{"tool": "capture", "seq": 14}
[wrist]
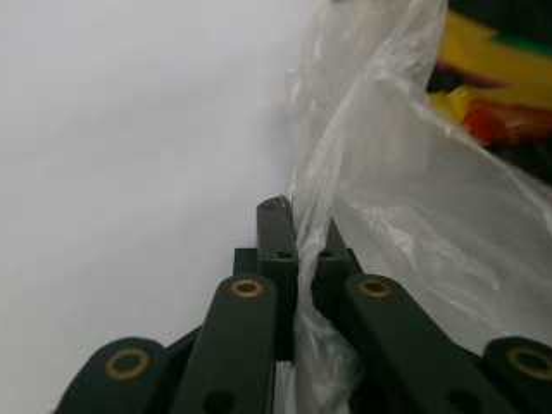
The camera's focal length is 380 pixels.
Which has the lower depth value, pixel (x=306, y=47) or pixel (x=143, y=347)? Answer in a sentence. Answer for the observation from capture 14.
Pretty sure it's pixel (x=143, y=347).
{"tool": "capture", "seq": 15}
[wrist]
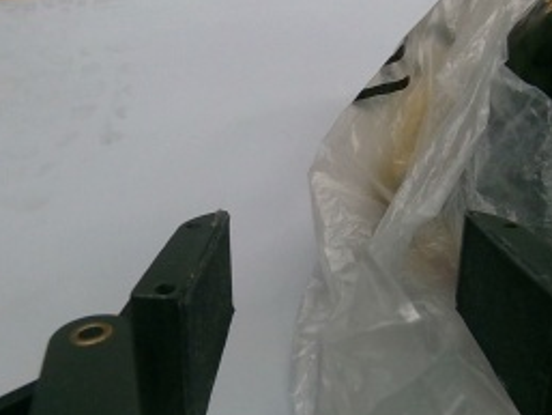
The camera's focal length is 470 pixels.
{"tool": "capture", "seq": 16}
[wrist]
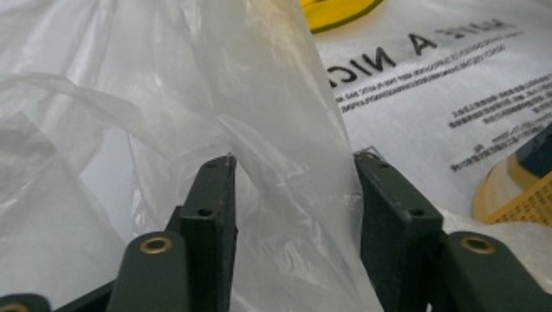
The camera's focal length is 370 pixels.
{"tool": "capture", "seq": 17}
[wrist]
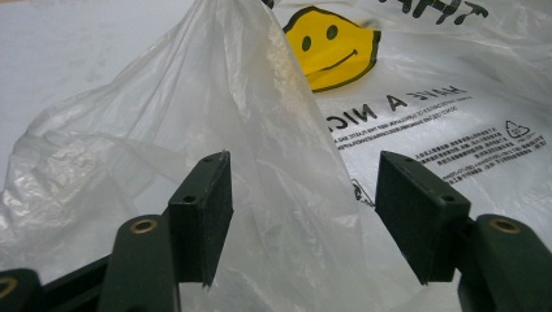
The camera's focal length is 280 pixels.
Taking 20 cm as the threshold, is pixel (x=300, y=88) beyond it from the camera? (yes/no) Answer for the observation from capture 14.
No
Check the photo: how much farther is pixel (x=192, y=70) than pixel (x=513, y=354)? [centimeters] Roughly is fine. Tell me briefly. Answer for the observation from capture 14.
Estimated 8 cm.
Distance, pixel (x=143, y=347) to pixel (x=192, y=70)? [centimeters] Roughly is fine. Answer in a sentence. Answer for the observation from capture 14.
It's about 11 cm.
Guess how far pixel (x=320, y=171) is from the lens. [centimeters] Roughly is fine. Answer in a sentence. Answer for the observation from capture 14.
Its depth is about 10 cm.
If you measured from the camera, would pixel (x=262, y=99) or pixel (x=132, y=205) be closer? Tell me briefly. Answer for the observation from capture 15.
Pixel (x=132, y=205), it seems.
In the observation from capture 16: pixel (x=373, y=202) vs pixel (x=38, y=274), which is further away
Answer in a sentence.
Pixel (x=38, y=274) is more distant.
